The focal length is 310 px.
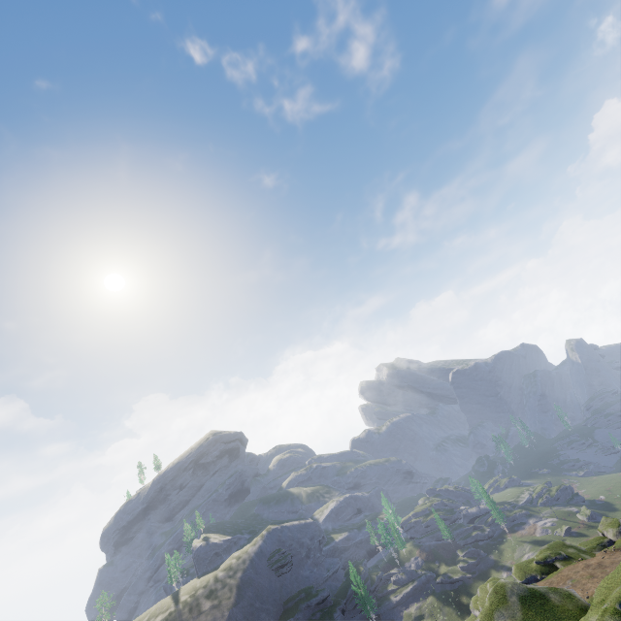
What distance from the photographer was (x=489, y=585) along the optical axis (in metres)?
43.9

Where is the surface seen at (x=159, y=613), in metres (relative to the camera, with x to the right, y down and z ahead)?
(-38.12, 76.60, 78.44)

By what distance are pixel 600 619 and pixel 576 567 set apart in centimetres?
2522

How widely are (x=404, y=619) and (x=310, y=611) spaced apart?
23.9m

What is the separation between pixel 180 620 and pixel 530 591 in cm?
8601

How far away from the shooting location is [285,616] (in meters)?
77.5

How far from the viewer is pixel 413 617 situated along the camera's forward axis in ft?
255

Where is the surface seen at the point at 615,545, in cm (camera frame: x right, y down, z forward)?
(4245, 3273, 4319)

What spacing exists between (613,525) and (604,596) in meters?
34.4

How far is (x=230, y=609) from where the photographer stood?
250 ft

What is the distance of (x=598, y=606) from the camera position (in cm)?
2314

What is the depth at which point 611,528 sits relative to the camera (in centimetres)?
4644

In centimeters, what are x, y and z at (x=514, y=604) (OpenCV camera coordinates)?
(1797, 2590, 2731)

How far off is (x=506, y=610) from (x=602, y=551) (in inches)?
1127

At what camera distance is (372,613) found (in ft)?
258

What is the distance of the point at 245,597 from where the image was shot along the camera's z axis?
262 ft

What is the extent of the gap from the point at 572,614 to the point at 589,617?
291cm

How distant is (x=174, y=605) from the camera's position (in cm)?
7938
